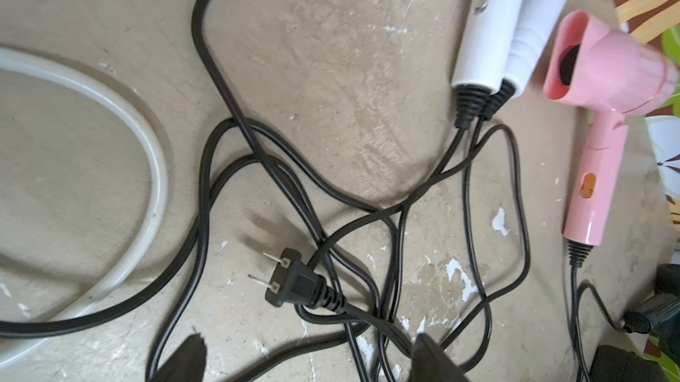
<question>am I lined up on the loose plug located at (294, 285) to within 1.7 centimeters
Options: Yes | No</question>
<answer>No</answer>
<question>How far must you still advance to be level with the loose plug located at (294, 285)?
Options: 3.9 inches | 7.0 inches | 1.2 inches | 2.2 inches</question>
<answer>2.2 inches</answer>
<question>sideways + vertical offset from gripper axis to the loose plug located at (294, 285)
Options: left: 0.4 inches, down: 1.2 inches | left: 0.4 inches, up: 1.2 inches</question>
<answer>left: 0.4 inches, down: 1.2 inches</answer>
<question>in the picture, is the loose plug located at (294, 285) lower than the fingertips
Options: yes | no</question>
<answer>no</answer>
